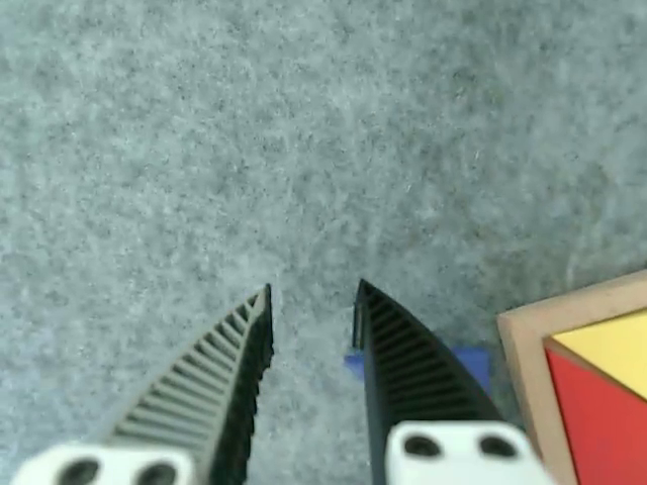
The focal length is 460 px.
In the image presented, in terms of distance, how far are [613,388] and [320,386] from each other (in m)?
0.10

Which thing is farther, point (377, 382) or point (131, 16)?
point (131, 16)

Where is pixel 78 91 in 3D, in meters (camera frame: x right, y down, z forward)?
(-0.078, -0.049, 0.148)

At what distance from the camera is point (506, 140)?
0.16 meters

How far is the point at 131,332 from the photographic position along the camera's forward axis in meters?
0.15

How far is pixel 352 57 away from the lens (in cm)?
15.2

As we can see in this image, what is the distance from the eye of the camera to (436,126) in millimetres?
155

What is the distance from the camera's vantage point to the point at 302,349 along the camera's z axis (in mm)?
156

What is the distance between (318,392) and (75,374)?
8.2 centimetres

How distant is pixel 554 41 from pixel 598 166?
4.5cm

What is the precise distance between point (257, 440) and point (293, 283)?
5.5cm

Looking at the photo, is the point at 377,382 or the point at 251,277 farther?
the point at 251,277

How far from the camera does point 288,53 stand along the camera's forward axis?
151 millimetres

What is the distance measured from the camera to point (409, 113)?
0.505ft

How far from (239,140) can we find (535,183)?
101 millimetres

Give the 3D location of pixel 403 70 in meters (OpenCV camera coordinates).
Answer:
(0.028, -0.058, 0.153)

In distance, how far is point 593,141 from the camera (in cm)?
15.7

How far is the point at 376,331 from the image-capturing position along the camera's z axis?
11.0cm

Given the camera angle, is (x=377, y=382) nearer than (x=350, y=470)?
Yes

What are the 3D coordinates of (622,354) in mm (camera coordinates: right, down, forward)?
(99, 36, 151)

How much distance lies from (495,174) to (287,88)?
76mm
